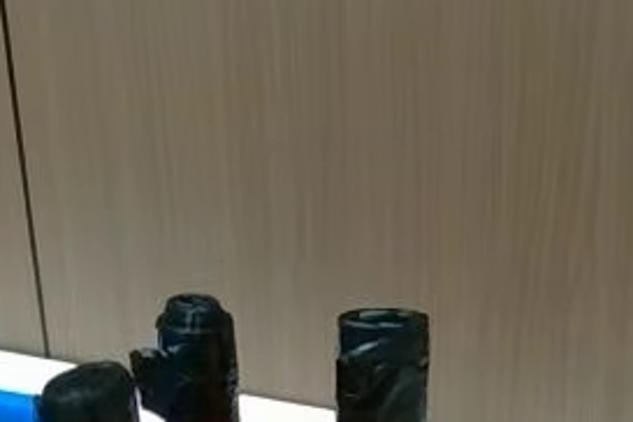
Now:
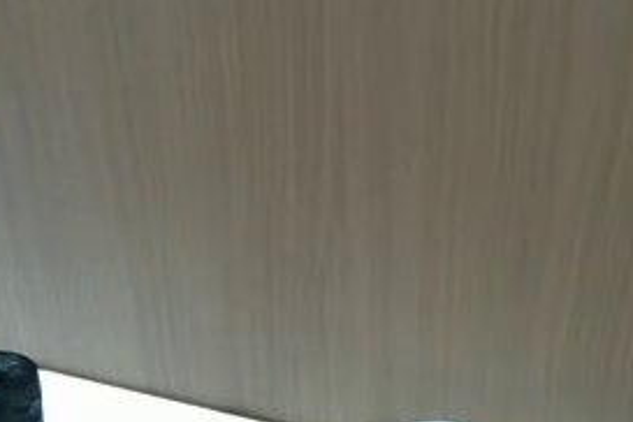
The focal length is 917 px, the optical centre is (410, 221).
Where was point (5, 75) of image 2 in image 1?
[315, 145]
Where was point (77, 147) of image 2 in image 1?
[368, 201]
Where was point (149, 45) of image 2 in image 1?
[442, 113]
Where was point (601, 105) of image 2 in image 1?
out of view
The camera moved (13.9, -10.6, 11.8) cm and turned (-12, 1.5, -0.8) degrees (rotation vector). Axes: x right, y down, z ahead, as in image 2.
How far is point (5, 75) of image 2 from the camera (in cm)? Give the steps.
Same point in image 1: (315, 145)
Lens distortion: small
With the camera's turn undone = (315, 145) rotated by (12, -1.5, 0.8) degrees = (289, -57)
Parallax in x = 289 − 5 = 284 px
Pixels from centre = 289 − 410 = -121 px
Depth = (focal length × move right − pixels from centre × move ahead) / parallax = (917 × 13.9 − (-121) × 11.8) / 284 = (12746.3 − (-1427.8)) / 284 = 14174.1 / 284 = 49.9 cm
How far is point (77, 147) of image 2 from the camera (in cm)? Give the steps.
Same point in image 1: (368, 201)
Lens distortion: small
With the camera's turn undone = (368, 201) rotated by (12, -1.5, 0.8) degrees = (344, 4)
Parallax in x = 344 − 77 = 267 px
Pixels from centre = 344 − 410 = -66 px
Depth = (focal length × move right − pixels from centre × move ahead) / parallax = (917 × 13.9 − (-66) × 11.8) / 267 = (12746.3 − (-778.8)) / 267 = 13525.1 / 267 = 50.7 cm
